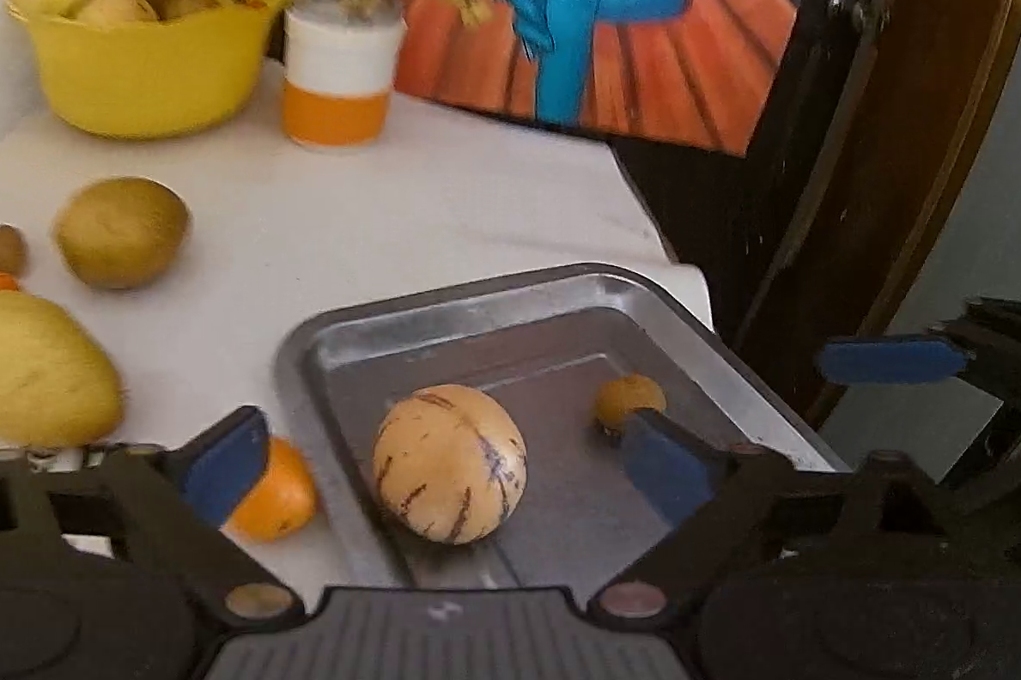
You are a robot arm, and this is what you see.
depth order the green-brown fruit at (121, 232) vs the white-and-orange cup at (338, 88) - farther: The white-and-orange cup
the pale striped melon at (450, 465) span across: 51 millimetres
range to the pale striped melon at (450, 465): 186 millimetres
d(the white-and-orange cup at (338, 88), the metal tray at (304, 354)): 219 millimetres
